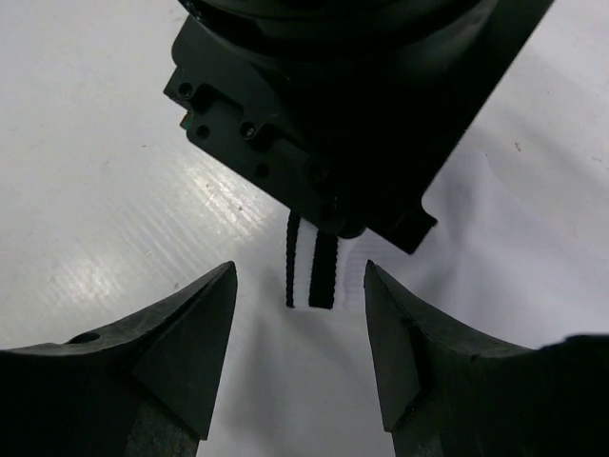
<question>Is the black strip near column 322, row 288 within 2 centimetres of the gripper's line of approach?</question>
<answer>No</answer>
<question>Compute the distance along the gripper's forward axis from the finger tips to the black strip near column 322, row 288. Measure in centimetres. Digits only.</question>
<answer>1.3</answer>
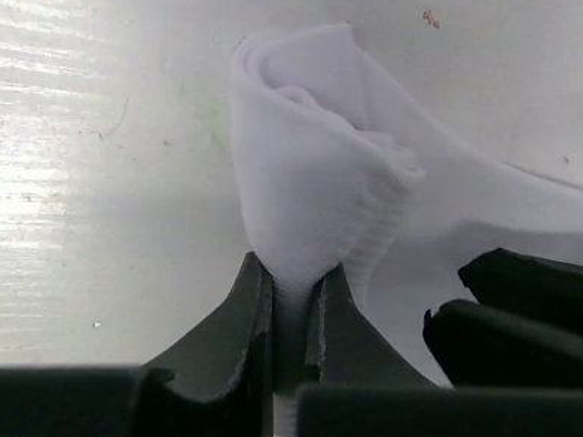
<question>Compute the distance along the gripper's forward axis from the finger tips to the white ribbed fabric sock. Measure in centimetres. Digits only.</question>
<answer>0.6</answer>
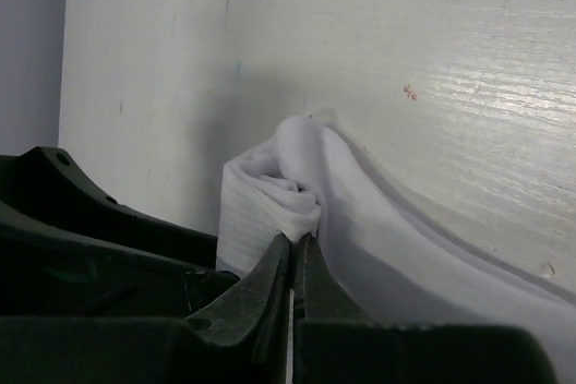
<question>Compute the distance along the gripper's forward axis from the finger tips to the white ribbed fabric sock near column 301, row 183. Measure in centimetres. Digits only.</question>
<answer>1.8</answer>
